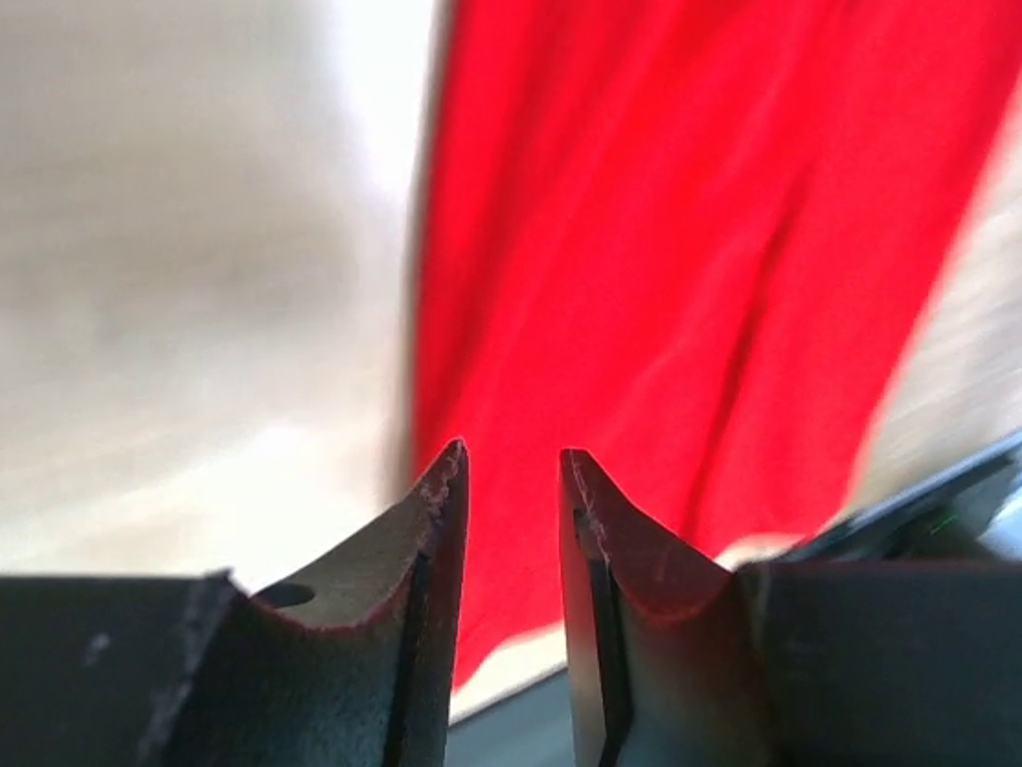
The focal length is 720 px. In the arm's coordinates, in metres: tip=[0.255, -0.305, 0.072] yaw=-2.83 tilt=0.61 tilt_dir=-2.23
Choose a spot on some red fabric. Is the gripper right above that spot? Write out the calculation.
Red fabric: pixel (712, 140)
Going straight down, the gripper lands at: (405, 338)
Offset right in the image: about 0.096 m
Offset up in the image: about 0.041 m
Image right, in the arm's axes = (cos(yaw), sin(yaw)) = (cos(-2.83), sin(-2.83)) = (-0.952, -0.307)
Image up, in the arm's axes = (-sin(yaw), cos(yaw)) = (0.307, -0.952)
Move = offset right * image right + offset up * image up = 0.096 * (-0.952, -0.307) + 0.041 * (0.307, -0.952) = (-0.079, -0.069) m
New position = tip + move = (0.255, -0.305) + (-0.079, -0.069) = (0.176, -0.374) m
Length of the move = sqrt((-0.079)^2 + (-0.069)^2) = 0.105 m
Lined up (within 0.02 m)? 0.105 >= 0.02, so no
